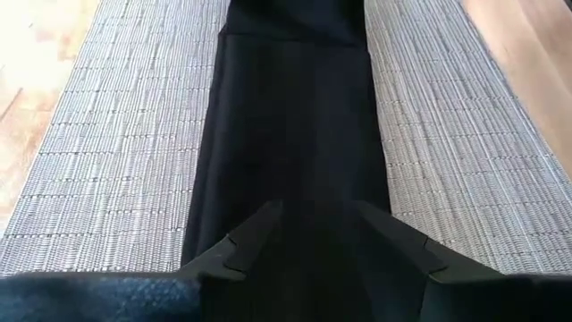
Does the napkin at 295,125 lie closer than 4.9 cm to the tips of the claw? no
